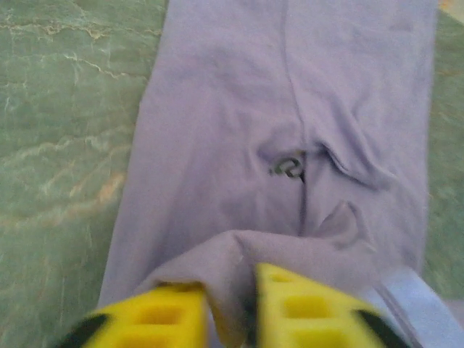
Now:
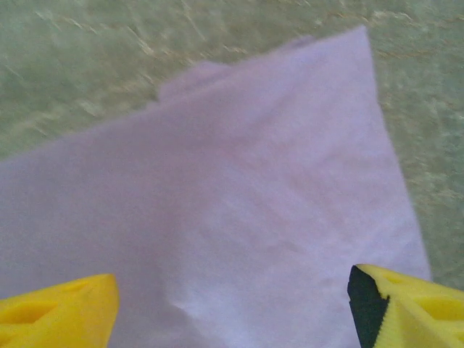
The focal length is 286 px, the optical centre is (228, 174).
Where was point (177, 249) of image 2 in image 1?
hidden
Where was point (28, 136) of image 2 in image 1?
[31, 163]
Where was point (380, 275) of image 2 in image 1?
on the gripper
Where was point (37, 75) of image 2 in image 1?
[52, 108]
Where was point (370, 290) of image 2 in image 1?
on the gripper
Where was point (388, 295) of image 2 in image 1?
on the gripper
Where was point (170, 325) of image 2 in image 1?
out of view
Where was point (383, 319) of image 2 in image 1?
on the gripper
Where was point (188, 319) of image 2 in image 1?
out of view
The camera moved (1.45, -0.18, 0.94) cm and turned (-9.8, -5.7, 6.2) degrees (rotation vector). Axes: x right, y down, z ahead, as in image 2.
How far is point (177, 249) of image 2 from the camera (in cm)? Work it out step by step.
Same point in image 1: hidden, so can't triangulate
Depth ≈ 17.2 cm
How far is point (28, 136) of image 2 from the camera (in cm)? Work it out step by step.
Same point in image 1: (31, 163)
Lens distortion: small
Without the rotation = (31, 163) rotated by (9.8, 5.7, -6.2) degrees = (65, 135)
Disparity in x = 65 - 28 = 37 px
Pixels from centre = 65 - 228 = -163 px
Depth = (focal length × move right - pixels from centre × move ahead) / disparity = (286 × 1.45 - (-163) × 0.94) / 37 = (414.7 - (-153.22)) / 37 = 567.92 / 37 = 15.3 cm
